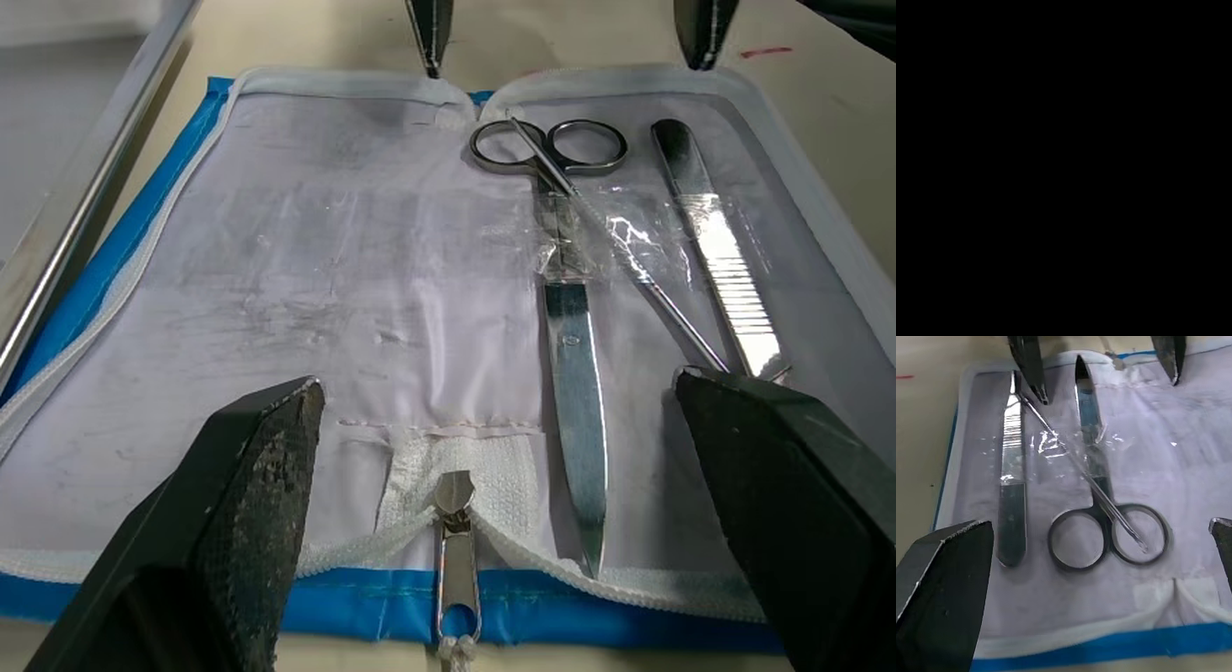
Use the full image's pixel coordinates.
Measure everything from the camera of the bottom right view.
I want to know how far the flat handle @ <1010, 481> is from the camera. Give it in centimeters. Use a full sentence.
From where the picture was taken, the flat handle @ <1010, 481> is about 13.6 cm away.

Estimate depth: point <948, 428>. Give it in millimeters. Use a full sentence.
Along the camera's viewing axis, point <948, 428> is 163 mm out.

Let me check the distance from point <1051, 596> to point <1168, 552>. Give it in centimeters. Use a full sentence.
Measured in 3D, the distance from point <1051, 596> to point <1168, 552> is 4.4 cm.

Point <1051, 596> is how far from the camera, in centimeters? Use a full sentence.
In this image, the depth of point <1051, 596> is roughly 10.8 cm.

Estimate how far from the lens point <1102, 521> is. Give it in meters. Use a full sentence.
Relative to the camera, point <1102, 521> sits at a depth of 0.123 m.

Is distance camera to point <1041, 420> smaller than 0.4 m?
yes

